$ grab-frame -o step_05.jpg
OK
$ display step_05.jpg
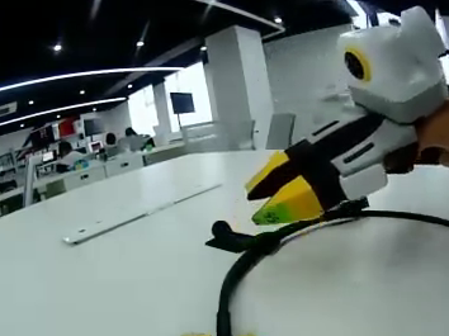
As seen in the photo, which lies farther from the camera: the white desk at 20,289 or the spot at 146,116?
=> the spot at 146,116
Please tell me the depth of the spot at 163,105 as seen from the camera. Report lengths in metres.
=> 5.82 m
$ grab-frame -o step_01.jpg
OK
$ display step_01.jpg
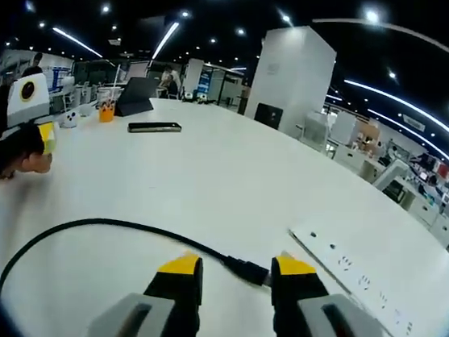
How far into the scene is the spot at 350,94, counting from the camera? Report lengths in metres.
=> 3.79 m
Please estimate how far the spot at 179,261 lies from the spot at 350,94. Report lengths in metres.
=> 5.85 m
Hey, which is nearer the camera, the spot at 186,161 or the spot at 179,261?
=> the spot at 179,261
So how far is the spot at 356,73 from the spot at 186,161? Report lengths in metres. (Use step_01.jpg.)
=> 4.71 m
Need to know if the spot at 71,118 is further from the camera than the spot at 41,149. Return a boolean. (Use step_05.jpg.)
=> true
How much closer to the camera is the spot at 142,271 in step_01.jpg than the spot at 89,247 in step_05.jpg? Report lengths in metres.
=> 0.17 m
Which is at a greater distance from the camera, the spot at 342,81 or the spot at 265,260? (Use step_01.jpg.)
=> the spot at 342,81
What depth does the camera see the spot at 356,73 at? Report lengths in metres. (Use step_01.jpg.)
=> 2.74 m
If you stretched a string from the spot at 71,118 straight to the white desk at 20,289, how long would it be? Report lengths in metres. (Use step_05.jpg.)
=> 6.70 m
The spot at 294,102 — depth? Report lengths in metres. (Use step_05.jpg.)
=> 4.71 m
